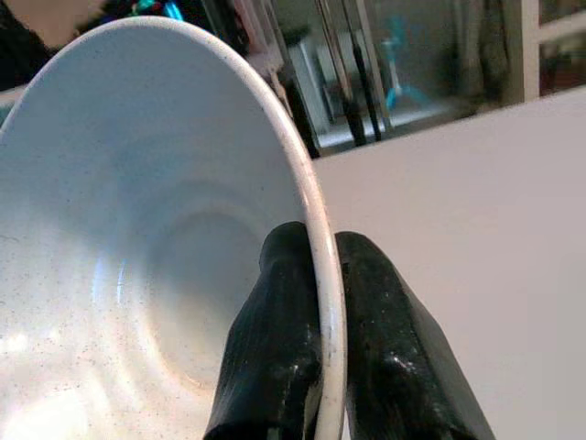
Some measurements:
Query: Tell me the distance from the camera to the surface at (580, 316). I need it in inches. Round it. Spell it out.
Result: Nine inches
Query: Has the surface at (48, 192) got more than 7 inches of space between it and the camera?
Result: No
Query: From the viewpoint of this shot, is the surface at (158, 137) under 7 inches away?
Result: Yes
Query: is the surface at (197, 232) further away than 4 inches from cam
Result: Yes
Query: What distance separates the surface at (123, 37) from the camera, in inches? Round it. Spell it out.
Result: Four inches
Query: How distant is the surface at (580, 316) from the surface at (123, 37), in inches? Round it. Spell it out.
Result: Eleven inches
Query: Taking depth into account, what's the distance between the surface at (48, 192) and the surface at (158, 137), in inches? Round it. Spell it out.
Result: Two inches
